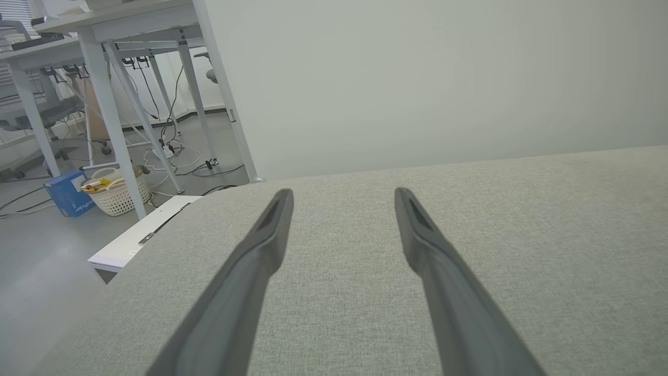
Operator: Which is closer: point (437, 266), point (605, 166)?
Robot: It looks like point (437, 266) is nearer.
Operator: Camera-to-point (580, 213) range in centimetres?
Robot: Approximately 29.0 cm.
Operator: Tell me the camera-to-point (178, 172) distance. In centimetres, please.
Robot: Looks like 163.5 cm.
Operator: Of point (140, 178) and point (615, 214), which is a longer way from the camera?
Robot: Point (140, 178) is farther.
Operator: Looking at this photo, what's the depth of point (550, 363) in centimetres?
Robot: I'd estimate 17.3 cm.
